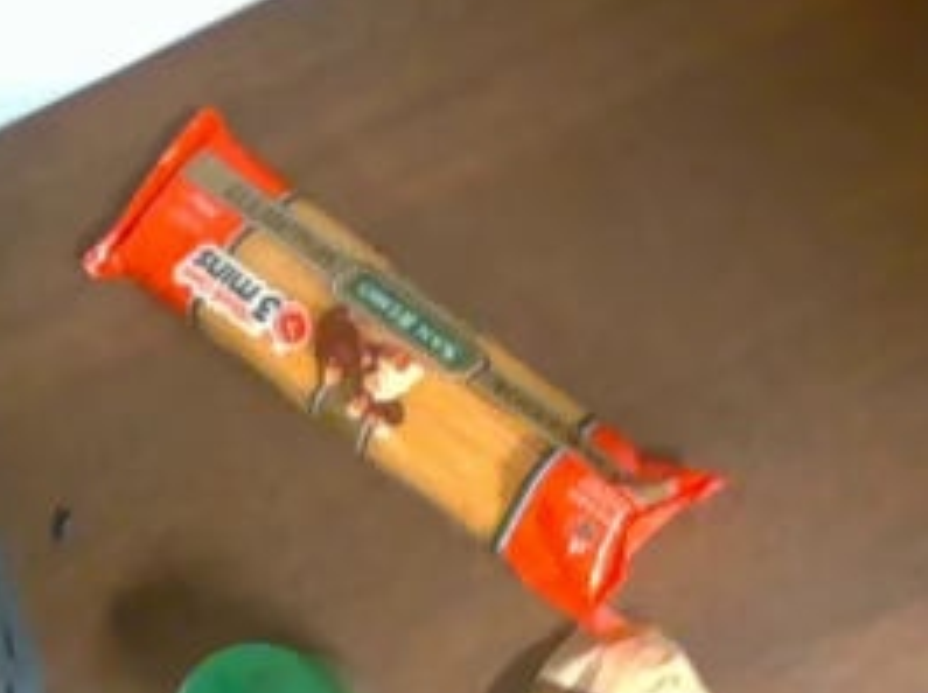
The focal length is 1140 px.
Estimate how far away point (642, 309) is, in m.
0.538
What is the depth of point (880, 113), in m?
0.552
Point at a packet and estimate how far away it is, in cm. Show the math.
Location: (229, 246)
Opposite edges: (351, 441), (445, 311)
Apparent size = sqrt((445 - 351)**2 + (441 - 311)**2) = 160 px
Actual size ~ 7.2 cm
Distance = focal length * actual size / apparent size = 1140 * 7.2 / 160 = 51.3 cm
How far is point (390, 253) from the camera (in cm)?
56.2
